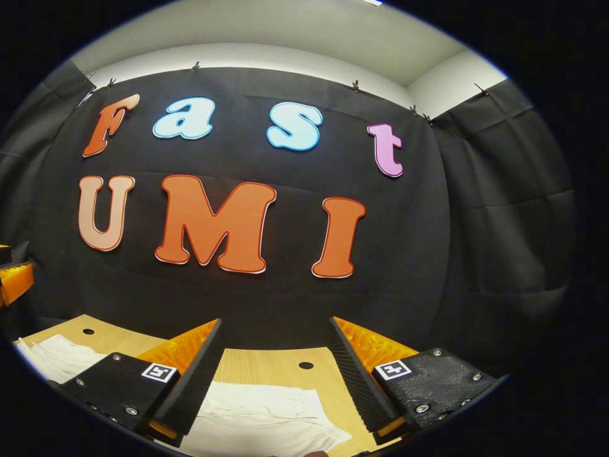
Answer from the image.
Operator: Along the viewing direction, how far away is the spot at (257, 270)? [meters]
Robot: Approximately 0.642 meters
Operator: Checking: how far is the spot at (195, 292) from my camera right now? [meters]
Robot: Approximately 0.583 meters
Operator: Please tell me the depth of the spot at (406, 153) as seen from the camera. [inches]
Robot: Approximately 35.0 inches
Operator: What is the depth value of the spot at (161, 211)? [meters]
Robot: Approximately 0.544 meters
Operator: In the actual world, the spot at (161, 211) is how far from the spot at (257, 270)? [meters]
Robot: Approximately 0.396 meters
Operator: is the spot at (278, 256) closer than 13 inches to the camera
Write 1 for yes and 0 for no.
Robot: 0
